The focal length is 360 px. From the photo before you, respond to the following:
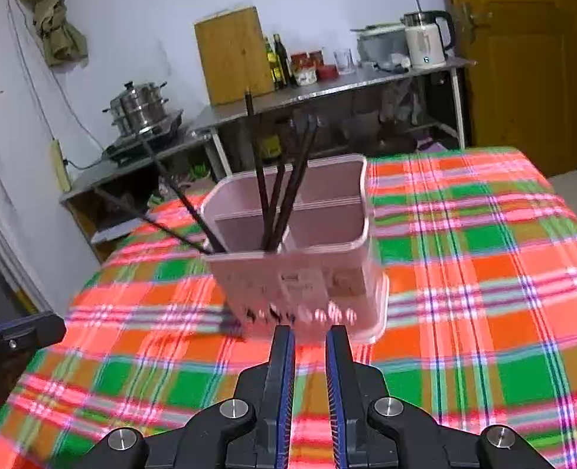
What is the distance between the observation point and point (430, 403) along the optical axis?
24.2 cm

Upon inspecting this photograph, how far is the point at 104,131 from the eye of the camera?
5.633 feet

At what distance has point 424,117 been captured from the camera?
5.483 ft

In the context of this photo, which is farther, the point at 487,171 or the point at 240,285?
the point at 487,171

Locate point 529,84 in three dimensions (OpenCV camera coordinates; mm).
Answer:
(1156, -746, 1372)

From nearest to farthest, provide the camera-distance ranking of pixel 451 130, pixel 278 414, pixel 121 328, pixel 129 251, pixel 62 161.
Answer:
pixel 278 414
pixel 121 328
pixel 129 251
pixel 62 161
pixel 451 130

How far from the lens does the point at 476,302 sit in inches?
12.03

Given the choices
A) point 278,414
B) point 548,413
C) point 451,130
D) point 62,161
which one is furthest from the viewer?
point 451,130

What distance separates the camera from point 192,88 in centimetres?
167.4

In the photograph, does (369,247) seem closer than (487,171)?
Yes

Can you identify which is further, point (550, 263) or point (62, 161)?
point (62, 161)

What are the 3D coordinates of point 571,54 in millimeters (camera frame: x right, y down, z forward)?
(1454, -966, 1288)

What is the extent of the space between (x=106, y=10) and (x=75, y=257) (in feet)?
4.027

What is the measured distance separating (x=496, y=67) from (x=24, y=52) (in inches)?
84.61

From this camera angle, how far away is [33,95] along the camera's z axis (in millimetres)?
1234

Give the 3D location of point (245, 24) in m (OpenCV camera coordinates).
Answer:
(-0.211, -0.981, 1.491)

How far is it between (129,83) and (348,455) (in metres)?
1.660

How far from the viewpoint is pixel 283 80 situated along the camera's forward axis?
162.6 centimetres

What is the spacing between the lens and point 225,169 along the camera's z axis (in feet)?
4.665

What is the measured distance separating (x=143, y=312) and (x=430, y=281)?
0.354m

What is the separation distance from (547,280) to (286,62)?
5.193 ft

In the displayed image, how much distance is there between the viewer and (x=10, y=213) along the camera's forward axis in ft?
3.580

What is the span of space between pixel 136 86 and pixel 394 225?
1.388 meters
